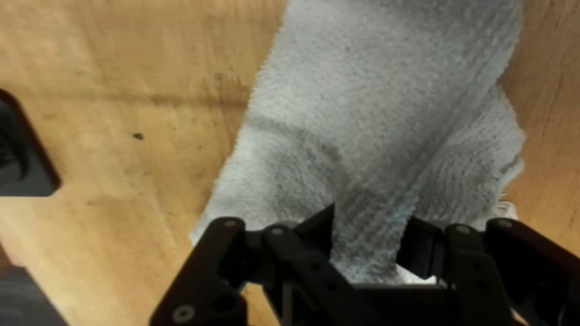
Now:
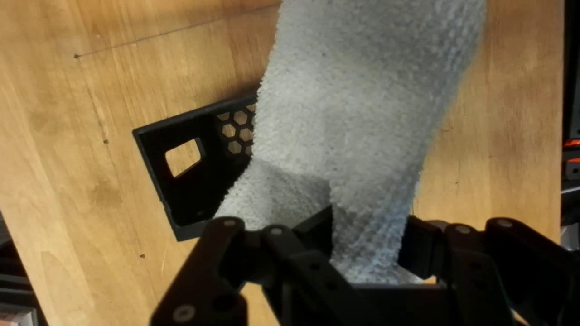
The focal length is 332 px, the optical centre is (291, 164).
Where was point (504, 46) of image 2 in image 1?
out of view
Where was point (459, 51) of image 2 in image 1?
moved
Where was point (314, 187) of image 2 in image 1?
moved
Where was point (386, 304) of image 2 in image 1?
on the gripper
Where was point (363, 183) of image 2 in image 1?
moved
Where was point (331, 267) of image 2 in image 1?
on the gripper
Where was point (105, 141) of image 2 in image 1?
out of view
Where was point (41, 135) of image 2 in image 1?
out of view
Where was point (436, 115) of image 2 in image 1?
moved
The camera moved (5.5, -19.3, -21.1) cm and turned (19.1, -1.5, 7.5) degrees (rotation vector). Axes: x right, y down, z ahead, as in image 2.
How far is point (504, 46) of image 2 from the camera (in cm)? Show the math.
Match in image 1: out of view, so can't triangulate
Depth ≈ 30.7 cm
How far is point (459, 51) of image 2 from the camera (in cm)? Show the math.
Match in image 1: it moved, so can't triangulate
Depth ≈ 12.0 cm
